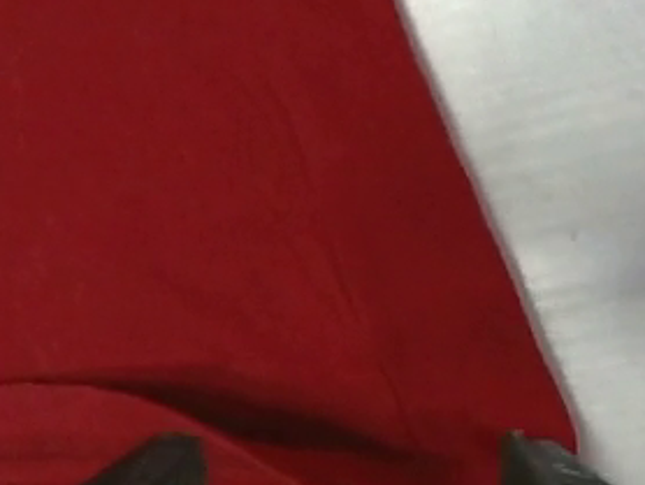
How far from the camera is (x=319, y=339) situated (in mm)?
210

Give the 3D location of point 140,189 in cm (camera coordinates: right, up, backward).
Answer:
(-4.2, 1.2, -21.6)

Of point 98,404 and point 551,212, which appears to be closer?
point 551,212

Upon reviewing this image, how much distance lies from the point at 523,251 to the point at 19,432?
0.158m

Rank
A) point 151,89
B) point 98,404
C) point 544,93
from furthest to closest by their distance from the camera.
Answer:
1. point 98,404
2. point 151,89
3. point 544,93

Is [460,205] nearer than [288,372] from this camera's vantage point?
Yes

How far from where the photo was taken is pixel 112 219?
0.730 feet

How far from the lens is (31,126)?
0.223 m

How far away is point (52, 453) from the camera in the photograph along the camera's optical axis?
0.260m

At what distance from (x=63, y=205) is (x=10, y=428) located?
0.249 feet

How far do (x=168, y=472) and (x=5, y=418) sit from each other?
0.165 m

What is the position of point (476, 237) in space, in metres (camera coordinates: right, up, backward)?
(0.031, 0.001, -0.185)

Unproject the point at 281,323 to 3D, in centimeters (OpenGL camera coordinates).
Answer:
(-0.9, -1.9, -21.3)

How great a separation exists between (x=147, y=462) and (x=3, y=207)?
137mm

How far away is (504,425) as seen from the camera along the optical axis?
19.7 cm

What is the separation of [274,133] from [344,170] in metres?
0.017

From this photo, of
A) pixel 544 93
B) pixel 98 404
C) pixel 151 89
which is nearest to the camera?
pixel 544 93

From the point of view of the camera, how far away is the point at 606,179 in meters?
0.173

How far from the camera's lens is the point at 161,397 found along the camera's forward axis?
0.773ft

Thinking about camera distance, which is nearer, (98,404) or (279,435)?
(279,435)

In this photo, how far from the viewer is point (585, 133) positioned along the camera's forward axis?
0.563ft

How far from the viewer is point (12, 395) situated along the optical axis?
256 mm

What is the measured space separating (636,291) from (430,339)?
45 millimetres
